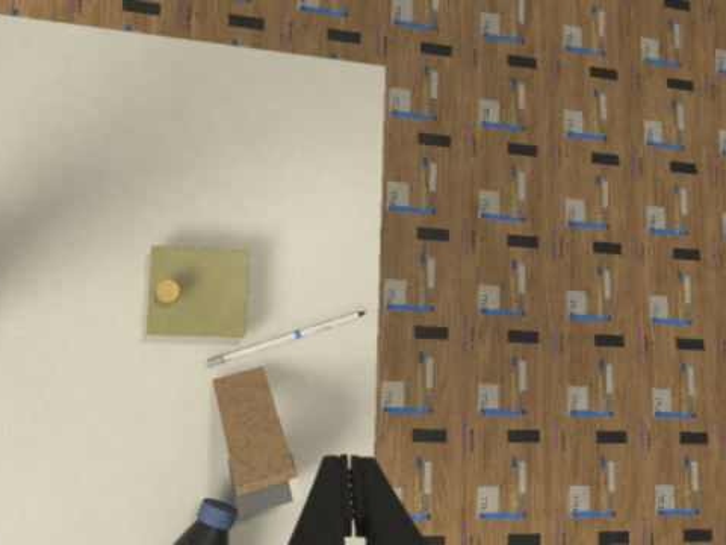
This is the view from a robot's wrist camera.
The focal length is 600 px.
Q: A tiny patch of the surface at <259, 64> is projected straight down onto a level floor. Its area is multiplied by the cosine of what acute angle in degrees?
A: 0°.
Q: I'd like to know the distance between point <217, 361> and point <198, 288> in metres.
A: 0.06 m.
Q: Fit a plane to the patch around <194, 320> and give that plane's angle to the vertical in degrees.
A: 90°.
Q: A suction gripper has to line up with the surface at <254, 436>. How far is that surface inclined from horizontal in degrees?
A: 45°.
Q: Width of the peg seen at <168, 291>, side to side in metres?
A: 0.02 m.
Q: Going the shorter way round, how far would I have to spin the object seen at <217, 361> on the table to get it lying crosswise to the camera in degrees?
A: 18°.
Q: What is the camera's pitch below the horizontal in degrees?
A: 74°.
